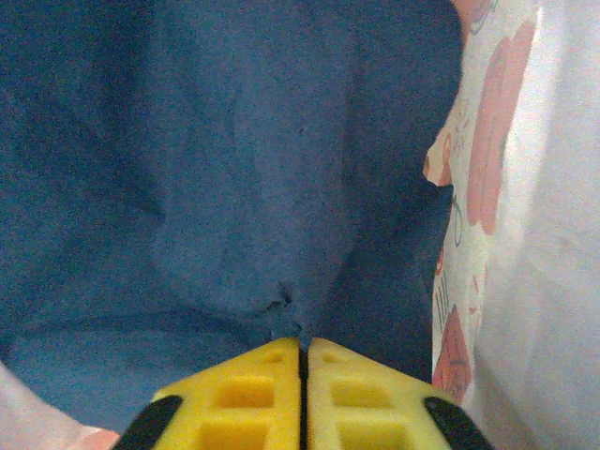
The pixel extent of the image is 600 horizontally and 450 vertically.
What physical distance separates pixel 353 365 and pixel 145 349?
8.3 centimetres

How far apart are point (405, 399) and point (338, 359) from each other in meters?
0.019

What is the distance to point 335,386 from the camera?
70 millimetres

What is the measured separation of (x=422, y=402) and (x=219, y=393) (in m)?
0.036

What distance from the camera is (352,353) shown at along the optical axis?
8.1 centimetres

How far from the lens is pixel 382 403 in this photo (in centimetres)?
6.9

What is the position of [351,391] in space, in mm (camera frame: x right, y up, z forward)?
(10, -33, 72)

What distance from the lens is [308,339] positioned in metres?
0.088

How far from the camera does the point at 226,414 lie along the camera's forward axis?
0.059m

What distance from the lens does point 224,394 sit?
70mm

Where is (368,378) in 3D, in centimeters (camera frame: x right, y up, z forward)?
(1.4, -3.0, 7.1)

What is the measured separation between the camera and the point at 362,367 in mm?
75

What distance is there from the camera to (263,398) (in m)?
0.072

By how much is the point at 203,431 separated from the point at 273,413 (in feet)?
0.037

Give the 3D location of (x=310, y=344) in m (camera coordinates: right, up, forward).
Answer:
(0.003, -0.028, 0.085)

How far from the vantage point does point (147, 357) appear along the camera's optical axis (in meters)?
0.126
